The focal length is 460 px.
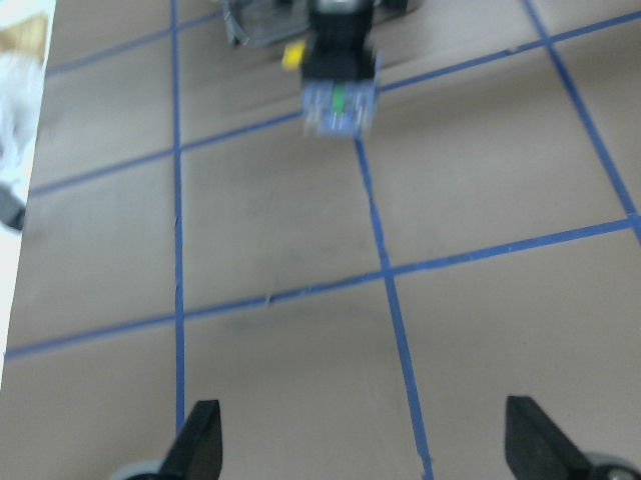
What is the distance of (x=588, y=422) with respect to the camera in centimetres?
41.1

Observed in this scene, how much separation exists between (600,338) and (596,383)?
0.04m

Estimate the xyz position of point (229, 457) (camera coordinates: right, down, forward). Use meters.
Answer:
(-0.085, 0.197, 0.423)

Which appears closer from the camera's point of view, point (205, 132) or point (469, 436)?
point (469, 436)

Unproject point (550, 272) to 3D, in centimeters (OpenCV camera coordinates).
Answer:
(21.3, 2.9, 43.5)

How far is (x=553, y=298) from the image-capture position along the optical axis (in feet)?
1.41

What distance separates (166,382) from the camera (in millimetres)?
440

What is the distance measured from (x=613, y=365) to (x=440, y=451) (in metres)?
0.17

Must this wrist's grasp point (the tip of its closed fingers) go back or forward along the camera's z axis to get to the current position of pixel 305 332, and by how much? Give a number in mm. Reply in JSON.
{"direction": "forward", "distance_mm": 278}

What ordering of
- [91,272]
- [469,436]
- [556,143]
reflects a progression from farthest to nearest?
[91,272], [556,143], [469,436]

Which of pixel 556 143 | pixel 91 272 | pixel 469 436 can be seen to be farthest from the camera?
pixel 91 272

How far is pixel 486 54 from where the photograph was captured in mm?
479

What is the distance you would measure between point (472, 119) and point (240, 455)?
39.2 cm

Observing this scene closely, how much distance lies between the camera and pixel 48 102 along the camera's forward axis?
59.0 cm

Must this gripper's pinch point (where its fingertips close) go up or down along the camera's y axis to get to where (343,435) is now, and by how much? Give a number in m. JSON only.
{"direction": "down", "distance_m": 0.118}

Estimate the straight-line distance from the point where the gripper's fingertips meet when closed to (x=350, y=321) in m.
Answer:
0.28

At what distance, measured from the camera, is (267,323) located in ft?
1.45

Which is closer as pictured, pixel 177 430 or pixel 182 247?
pixel 177 430

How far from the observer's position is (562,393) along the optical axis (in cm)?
41.6

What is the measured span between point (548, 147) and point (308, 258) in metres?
0.26

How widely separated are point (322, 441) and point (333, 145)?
11.17 inches

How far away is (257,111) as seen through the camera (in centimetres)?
49.6

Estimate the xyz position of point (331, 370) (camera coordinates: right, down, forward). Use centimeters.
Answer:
(0.7, 12.0, 43.1)

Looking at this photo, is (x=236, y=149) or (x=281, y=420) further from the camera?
(x=236, y=149)

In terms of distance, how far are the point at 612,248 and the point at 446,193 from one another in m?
0.16

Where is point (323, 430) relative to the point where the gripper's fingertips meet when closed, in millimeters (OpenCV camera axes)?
(-13, 114, 262)

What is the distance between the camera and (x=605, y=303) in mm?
427
